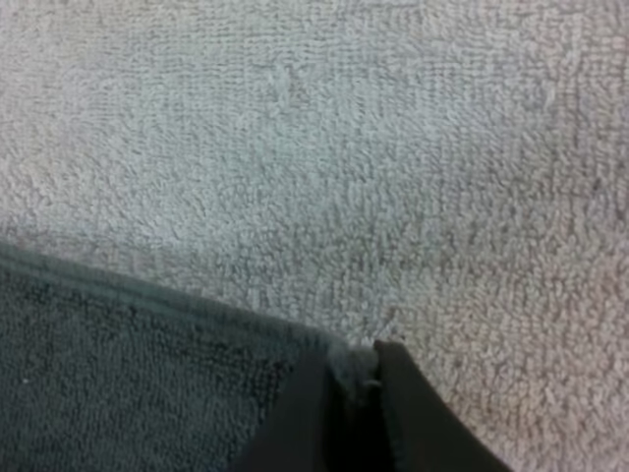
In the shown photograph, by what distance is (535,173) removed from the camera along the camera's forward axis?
0.14 meters

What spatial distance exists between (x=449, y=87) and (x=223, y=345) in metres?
0.09

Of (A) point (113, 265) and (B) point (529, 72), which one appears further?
(A) point (113, 265)

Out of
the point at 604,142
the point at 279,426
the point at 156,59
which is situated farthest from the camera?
the point at 156,59

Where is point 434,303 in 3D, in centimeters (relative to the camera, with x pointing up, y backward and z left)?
(-1.4, -14.8, -2.8)

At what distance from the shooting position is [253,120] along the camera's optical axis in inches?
6.16

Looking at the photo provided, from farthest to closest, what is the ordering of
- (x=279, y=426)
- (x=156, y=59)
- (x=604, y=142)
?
(x=156, y=59) > (x=604, y=142) > (x=279, y=426)

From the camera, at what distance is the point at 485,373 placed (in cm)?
14.6

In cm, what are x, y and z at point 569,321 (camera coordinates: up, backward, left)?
(-1.7, -13.9, -5.7)

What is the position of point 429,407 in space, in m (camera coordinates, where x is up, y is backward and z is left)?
(-0.022, -0.083, -0.015)

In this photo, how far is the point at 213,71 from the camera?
15.8cm

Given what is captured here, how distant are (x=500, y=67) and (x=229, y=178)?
0.07 metres

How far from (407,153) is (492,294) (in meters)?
0.04

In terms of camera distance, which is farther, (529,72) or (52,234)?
(52,234)

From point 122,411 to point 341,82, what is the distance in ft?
0.34

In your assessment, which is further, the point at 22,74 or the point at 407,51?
the point at 22,74

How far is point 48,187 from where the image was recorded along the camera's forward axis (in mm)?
177

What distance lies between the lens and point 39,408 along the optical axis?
6.74 inches

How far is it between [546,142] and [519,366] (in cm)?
5.3

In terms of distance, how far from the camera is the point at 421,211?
0.480 ft

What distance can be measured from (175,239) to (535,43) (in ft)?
0.34

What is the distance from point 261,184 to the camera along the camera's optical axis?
0.518 ft

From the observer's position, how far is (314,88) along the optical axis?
0.15m
